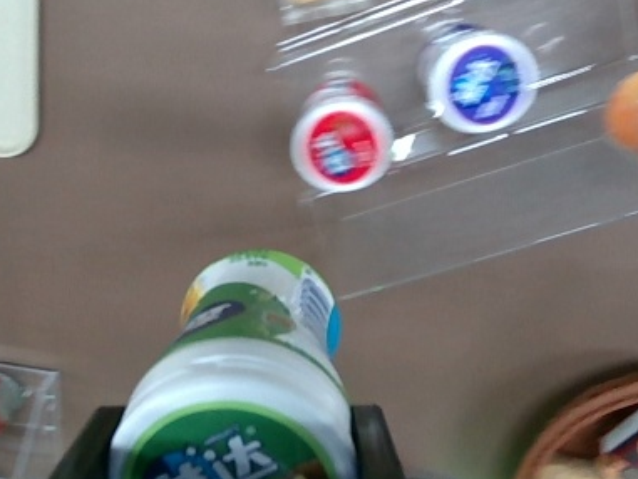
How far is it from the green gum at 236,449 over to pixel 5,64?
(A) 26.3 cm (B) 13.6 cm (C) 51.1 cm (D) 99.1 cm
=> C
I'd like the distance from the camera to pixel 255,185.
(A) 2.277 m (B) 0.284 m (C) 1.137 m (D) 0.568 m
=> D
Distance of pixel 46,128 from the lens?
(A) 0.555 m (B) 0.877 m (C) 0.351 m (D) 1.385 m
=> A
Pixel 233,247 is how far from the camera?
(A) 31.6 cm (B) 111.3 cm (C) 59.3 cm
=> C
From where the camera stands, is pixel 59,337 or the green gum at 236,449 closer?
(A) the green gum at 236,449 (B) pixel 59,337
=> A
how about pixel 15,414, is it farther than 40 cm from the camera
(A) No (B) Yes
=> B
